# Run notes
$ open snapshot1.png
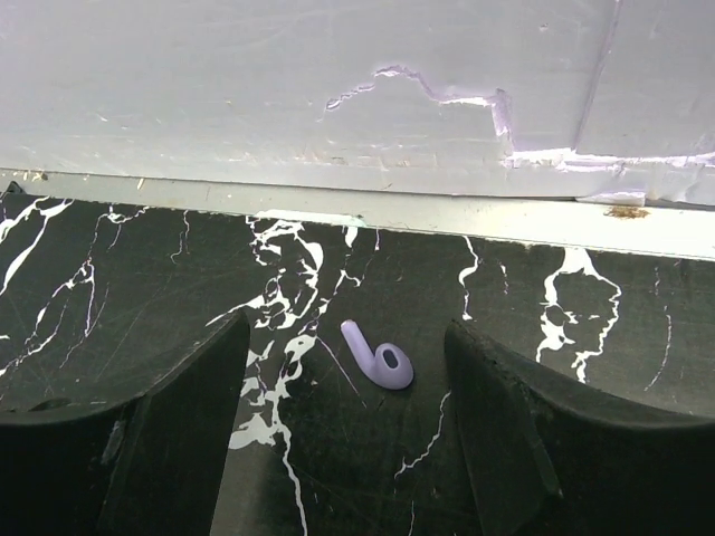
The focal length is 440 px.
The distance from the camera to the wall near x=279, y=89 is 0.17 m.
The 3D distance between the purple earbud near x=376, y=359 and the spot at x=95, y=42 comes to 0.16 m.
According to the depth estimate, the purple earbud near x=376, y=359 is 0.15 m from the camera.
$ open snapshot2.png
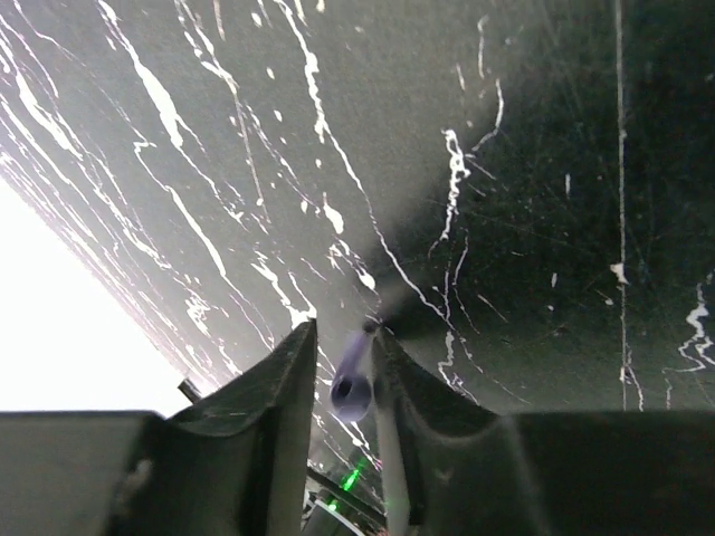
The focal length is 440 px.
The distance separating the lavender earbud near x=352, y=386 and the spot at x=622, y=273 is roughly 0.09 m.
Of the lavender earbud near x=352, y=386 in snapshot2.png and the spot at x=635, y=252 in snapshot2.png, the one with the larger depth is the lavender earbud near x=352, y=386 in snapshot2.png.
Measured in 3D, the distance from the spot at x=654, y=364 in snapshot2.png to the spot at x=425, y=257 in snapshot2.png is 0.05 m.
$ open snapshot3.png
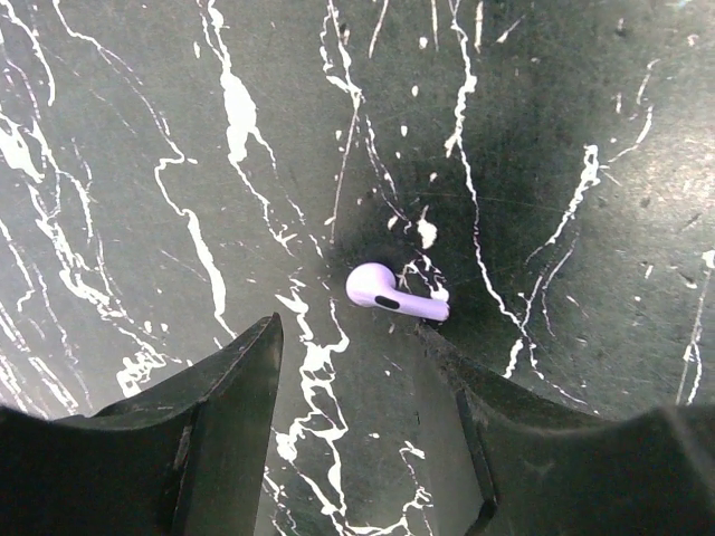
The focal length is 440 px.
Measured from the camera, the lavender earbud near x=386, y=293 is 0.14 m away.
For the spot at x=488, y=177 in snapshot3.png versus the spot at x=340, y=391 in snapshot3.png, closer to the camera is the spot at x=488, y=177 in snapshot3.png.
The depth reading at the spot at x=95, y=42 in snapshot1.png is 0.17 m.
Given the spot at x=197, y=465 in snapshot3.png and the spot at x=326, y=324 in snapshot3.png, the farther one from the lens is the spot at x=326, y=324 in snapshot3.png.
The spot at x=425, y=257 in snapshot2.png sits 0.11 m from the camera.
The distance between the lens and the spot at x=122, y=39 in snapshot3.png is 0.14 m.
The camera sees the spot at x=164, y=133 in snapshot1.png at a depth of 0.21 m.
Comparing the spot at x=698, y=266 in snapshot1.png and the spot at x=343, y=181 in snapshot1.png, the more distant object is the spot at x=343, y=181 in snapshot1.png.
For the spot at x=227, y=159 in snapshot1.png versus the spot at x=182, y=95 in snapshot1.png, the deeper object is the spot at x=227, y=159 in snapshot1.png.
